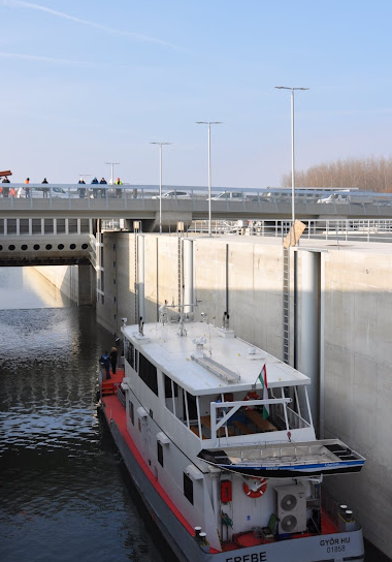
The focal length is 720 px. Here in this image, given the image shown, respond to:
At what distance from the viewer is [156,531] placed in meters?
20.0

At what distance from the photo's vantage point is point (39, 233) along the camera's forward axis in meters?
58.9

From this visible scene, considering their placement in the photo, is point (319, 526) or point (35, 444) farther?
point (35, 444)

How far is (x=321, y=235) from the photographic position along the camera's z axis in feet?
90.0

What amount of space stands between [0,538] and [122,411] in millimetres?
9149

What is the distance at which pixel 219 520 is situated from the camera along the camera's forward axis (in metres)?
16.3

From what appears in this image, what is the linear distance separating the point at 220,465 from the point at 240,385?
8.47 feet

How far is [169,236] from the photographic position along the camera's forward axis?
4434 centimetres

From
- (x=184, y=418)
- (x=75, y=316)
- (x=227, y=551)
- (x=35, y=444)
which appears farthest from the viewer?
(x=75, y=316)

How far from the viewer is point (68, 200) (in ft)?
156

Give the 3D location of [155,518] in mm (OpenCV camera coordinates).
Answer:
(-1135, 6595, 20048)

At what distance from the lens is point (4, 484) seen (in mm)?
23428

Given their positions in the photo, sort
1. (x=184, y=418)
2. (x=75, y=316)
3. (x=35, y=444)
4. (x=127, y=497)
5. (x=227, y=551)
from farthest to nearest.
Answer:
1. (x=75, y=316)
2. (x=35, y=444)
3. (x=127, y=497)
4. (x=184, y=418)
5. (x=227, y=551)

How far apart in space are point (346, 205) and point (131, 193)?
1575cm

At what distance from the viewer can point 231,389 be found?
17.6 metres

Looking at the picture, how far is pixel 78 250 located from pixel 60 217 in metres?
15.2

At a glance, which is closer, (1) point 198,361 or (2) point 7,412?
(1) point 198,361

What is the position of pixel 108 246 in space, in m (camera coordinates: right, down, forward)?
(-7.15, -2.84, 59.16)

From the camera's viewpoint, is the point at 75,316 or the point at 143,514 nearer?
the point at 143,514

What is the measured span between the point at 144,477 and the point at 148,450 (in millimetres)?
991

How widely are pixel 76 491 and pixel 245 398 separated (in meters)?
7.46

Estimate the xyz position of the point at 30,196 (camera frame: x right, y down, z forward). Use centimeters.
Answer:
(-1075, -546, 4685)

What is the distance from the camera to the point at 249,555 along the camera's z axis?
51.3ft
